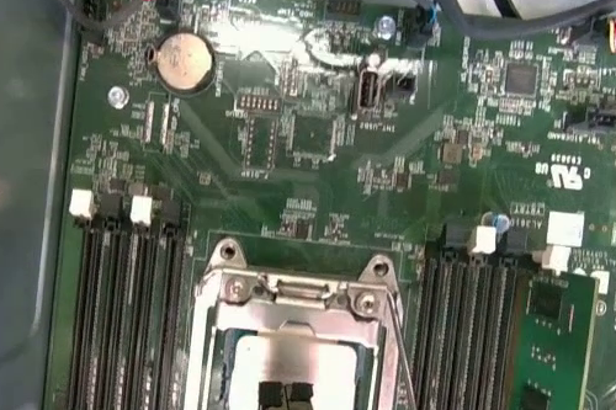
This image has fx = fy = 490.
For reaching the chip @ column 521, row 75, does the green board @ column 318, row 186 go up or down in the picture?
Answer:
up
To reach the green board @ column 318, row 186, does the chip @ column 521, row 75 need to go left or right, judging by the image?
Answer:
left
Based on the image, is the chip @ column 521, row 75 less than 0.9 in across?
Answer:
yes
